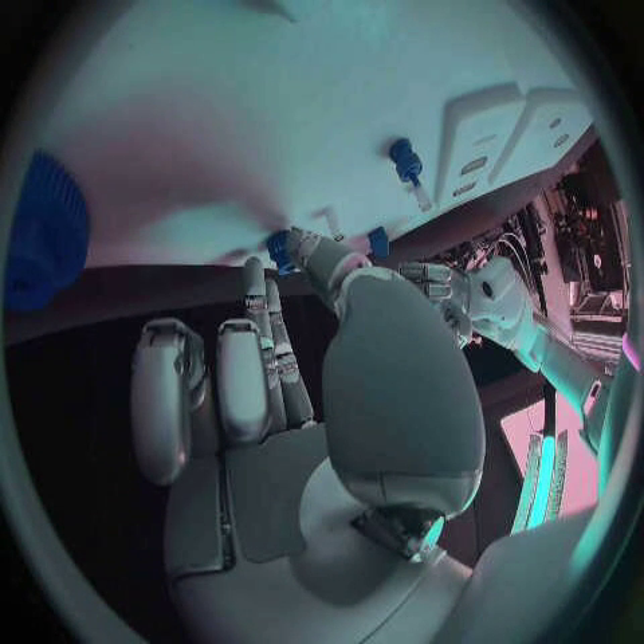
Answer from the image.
(1) The spot at pixel 239,192 is how far from the camera? A rough figure will do.
Solution: about 0.07 m
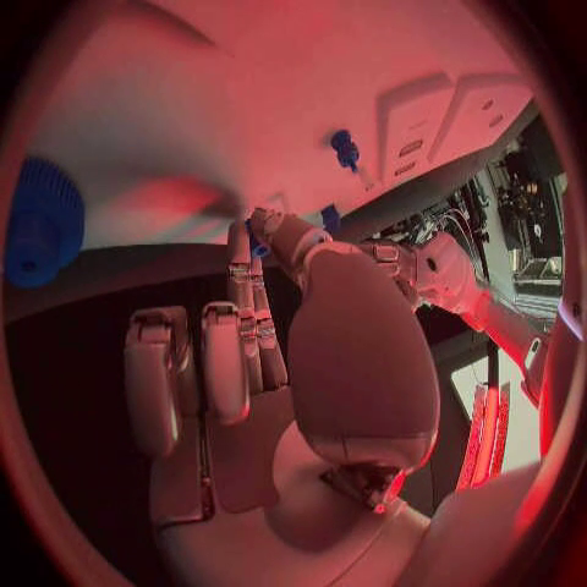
(2) The spot at pixel 169,265 is how far from the camera? A rough figure will do.
Solution: about 0.15 m
